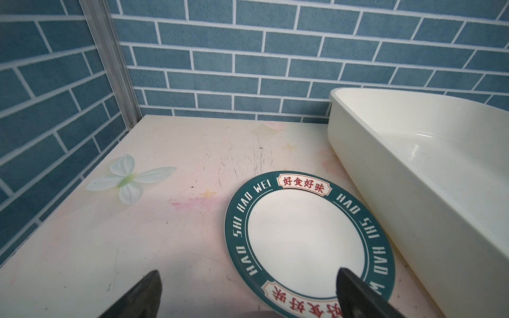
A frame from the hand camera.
Would you say the glossy round ringed plate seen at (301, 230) is left or right of the gripper?
Right.
How much approach distance remains between the fingertips and the glossy round ringed plate?
~10 centimeters.
